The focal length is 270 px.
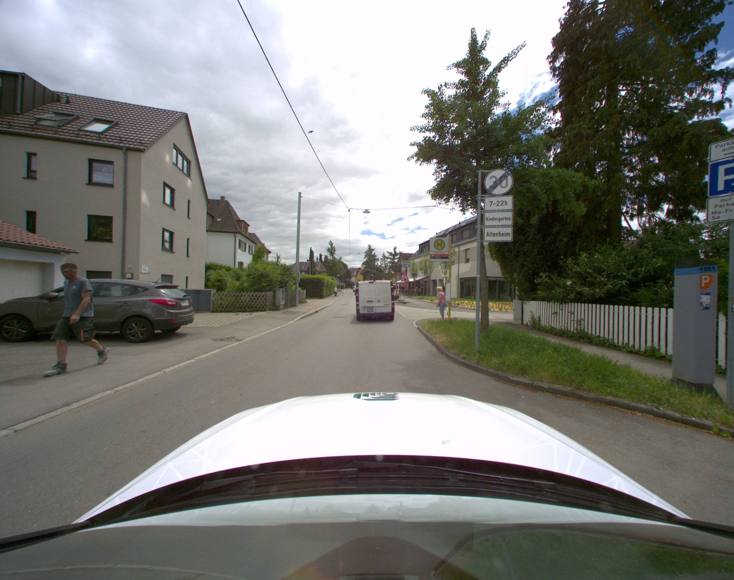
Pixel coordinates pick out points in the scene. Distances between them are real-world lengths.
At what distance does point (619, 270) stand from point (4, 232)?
17531 mm

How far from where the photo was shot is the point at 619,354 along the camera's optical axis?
6.17 meters

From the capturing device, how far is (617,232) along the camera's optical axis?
10.1 metres

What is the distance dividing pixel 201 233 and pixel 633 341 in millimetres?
26474

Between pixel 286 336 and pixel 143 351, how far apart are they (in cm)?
373

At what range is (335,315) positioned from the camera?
1686 centimetres

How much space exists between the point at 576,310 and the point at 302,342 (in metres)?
8.40

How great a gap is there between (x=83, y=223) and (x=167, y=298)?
1092cm

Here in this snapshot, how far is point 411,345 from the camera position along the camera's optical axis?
744cm

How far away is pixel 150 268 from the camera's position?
15.3 meters

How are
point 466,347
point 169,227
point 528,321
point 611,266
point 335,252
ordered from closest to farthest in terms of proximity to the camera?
point 466,347 → point 611,266 → point 528,321 → point 169,227 → point 335,252

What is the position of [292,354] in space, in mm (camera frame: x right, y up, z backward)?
(-1924, -1565, -6594)

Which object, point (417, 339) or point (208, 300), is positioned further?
point (208, 300)

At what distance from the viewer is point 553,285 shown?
9583 millimetres

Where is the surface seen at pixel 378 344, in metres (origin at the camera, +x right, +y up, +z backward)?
(0.17, -1.53, -7.59)

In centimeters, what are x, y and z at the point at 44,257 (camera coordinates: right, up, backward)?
(-1023, 97, -859)

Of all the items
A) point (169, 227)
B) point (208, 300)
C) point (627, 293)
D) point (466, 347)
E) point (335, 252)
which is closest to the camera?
point (466, 347)

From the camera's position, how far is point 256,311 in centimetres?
1570

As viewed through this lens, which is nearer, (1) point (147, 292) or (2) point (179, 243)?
(1) point (147, 292)

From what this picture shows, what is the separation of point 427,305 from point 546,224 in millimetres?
15576

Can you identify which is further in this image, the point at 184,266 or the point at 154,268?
the point at 184,266

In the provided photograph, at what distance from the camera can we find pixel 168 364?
18.5 ft

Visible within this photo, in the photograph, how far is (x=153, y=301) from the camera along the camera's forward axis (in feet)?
25.2
